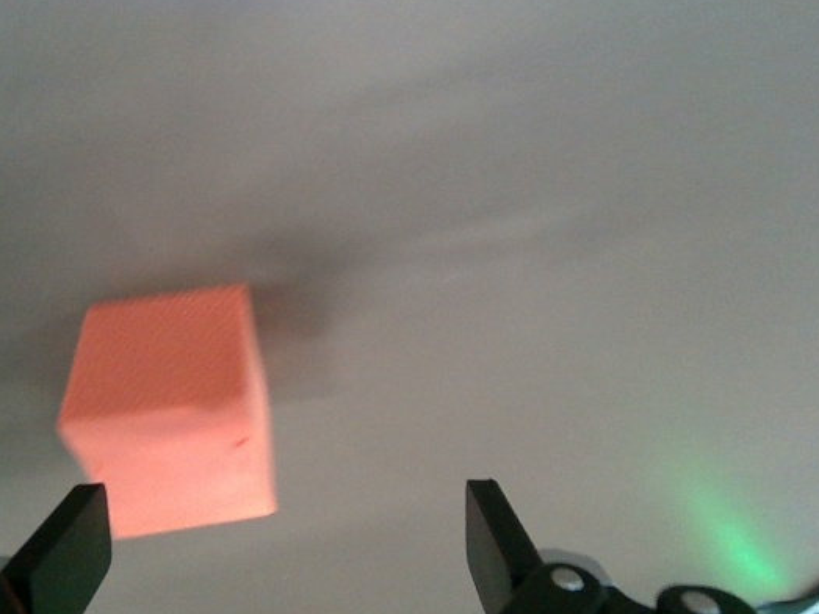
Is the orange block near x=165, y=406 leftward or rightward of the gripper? Left.
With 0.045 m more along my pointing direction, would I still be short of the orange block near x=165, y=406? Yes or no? No.
